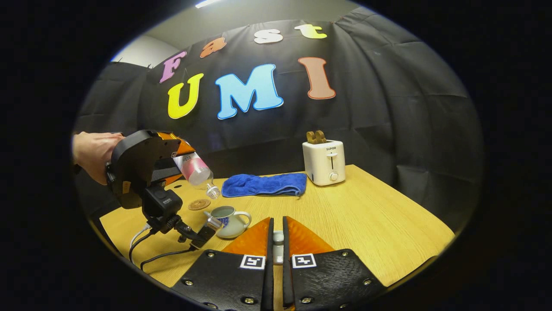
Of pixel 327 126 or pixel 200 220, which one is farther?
pixel 327 126

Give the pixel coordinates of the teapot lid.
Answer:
[278,240]

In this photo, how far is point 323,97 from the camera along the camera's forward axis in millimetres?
591

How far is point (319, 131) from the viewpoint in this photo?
1.687 ft

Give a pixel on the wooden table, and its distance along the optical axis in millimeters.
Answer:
(366, 216), 231 millimeters

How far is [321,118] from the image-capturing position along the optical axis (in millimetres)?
615

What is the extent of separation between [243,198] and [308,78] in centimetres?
68.9

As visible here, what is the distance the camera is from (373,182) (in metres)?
0.375

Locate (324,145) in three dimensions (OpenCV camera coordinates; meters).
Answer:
(0.153, -0.052, 0.421)

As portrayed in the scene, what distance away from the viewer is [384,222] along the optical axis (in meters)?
0.187

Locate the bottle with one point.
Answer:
[196,169]

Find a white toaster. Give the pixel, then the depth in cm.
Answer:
(324, 162), 42.7 cm

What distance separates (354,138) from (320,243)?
0.663m

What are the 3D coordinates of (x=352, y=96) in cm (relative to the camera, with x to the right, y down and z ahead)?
(38.4, -37.2, 56.1)

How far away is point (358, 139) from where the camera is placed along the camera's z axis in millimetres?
602

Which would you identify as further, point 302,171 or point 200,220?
point 302,171

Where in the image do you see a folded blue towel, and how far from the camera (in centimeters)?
[262,185], 49.8 centimeters

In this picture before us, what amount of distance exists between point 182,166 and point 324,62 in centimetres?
82.4

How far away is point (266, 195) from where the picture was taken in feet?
1.518

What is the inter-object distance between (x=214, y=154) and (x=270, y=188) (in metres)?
0.420

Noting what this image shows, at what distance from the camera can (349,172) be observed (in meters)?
0.523

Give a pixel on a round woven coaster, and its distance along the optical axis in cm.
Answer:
[199,204], 41.7 cm

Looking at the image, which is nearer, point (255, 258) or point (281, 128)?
point (255, 258)
